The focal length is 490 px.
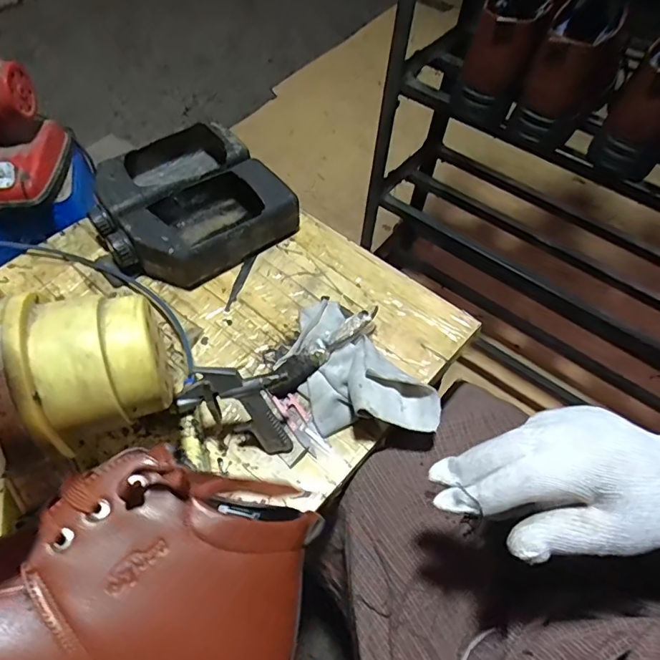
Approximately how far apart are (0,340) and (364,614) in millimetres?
358

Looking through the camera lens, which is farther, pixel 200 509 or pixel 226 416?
pixel 226 416

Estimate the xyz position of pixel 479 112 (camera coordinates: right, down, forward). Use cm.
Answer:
(21.1, -30.7, 69.3)

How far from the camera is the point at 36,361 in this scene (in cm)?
31.7

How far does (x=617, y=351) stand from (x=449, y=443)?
79.6cm

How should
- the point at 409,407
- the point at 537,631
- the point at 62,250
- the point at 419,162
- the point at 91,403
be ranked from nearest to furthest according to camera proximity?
the point at 91,403 → the point at 537,631 → the point at 409,407 → the point at 62,250 → the point at 419,162

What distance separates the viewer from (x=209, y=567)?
0.891 feet

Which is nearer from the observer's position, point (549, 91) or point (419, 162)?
point (549, 91)

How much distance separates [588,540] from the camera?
0.29m

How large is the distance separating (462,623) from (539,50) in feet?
2.15

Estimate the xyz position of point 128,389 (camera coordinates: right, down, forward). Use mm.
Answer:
(-139, 41, 338)

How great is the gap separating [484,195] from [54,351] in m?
0.95

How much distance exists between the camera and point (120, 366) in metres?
0.33

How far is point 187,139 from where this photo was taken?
71.7 centimetres

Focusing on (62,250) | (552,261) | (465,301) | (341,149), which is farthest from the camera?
(341,149)

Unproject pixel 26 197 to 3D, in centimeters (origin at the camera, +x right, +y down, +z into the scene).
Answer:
(-54.2, -23.7, 87.8)

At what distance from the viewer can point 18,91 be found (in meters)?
0.83

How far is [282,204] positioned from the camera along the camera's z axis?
611 millimetres

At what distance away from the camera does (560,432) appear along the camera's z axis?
30.7 centimetres

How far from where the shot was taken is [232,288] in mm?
618

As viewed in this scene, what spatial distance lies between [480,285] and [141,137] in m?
1.18

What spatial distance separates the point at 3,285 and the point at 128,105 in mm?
1292
